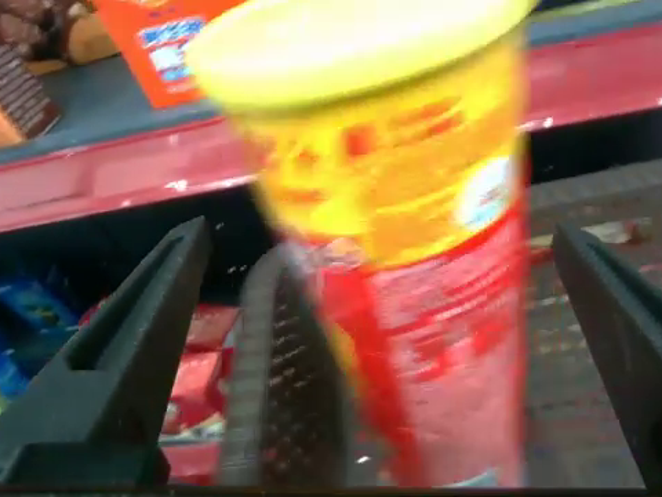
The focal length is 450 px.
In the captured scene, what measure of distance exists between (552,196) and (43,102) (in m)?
0.321

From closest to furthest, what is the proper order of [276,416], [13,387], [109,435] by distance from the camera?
[109,435]
[276,416]
[13,387]

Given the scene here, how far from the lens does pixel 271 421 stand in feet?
0.624

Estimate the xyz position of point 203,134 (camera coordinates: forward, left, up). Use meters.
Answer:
(0.260, 0.072, 0.065)

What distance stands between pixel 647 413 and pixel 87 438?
0.093 meters

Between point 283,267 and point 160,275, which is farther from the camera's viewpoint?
point 283,267

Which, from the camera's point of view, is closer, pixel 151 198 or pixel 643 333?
pixel 643 333

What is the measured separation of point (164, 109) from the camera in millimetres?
279

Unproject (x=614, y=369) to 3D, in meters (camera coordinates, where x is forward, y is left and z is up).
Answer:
(0.091, -0.059, -0.025)

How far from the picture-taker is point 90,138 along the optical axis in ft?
0.905

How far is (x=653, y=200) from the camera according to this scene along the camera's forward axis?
22.7 cm

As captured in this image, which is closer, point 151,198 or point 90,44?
point 151,198

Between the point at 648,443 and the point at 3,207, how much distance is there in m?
0.349

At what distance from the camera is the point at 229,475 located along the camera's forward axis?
173mm

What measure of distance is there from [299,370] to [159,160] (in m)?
0.146

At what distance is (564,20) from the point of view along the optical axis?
20.6 cm

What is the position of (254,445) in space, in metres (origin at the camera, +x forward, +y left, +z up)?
(0.177, 0.030, -0.077)

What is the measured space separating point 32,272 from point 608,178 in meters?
0.779

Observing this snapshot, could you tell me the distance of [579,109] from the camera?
0.217 metres

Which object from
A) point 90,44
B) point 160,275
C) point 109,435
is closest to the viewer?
point 109,435

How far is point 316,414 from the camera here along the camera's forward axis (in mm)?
230

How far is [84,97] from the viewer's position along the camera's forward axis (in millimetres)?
334

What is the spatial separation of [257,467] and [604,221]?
211 mm
